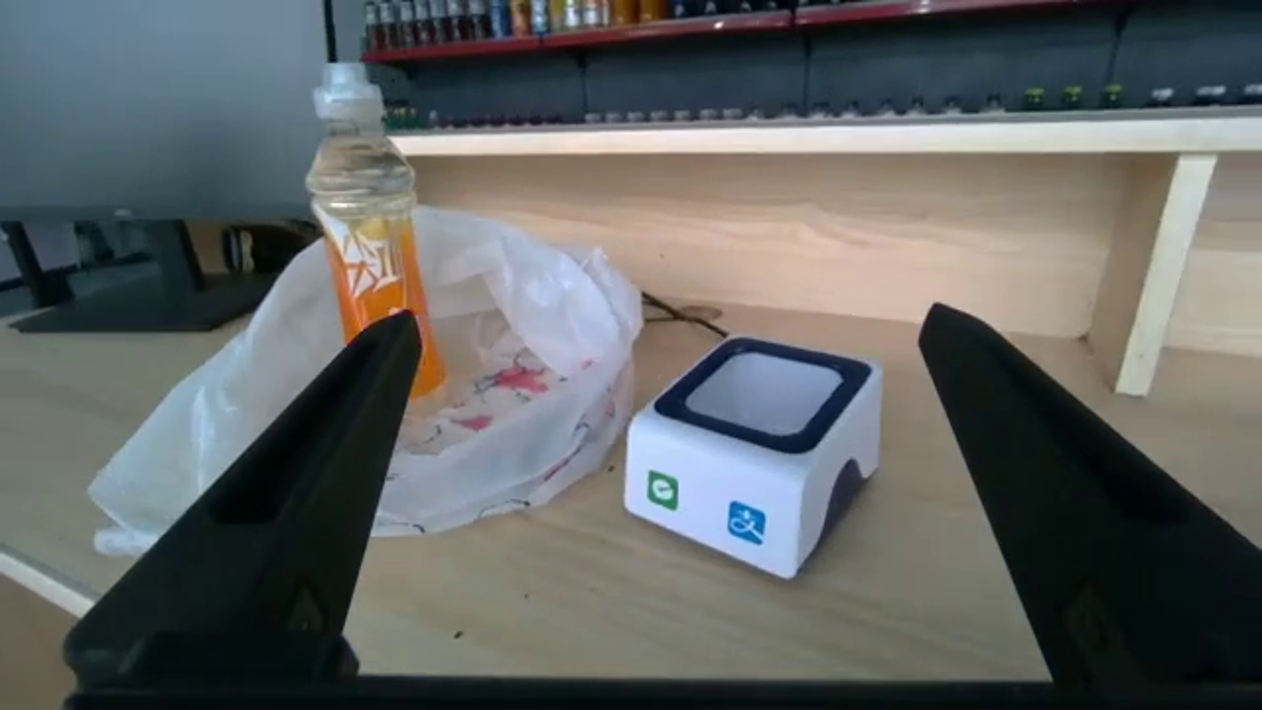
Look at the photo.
Suppose the image were accidentally flipped horizontally. Would the scanner then show up to the left or right of the bottle near x=367, y=237?
left
In the horizontal range covered by the scanner and the bottle near x=367, y=237, is the scanner at the left or right end?
right
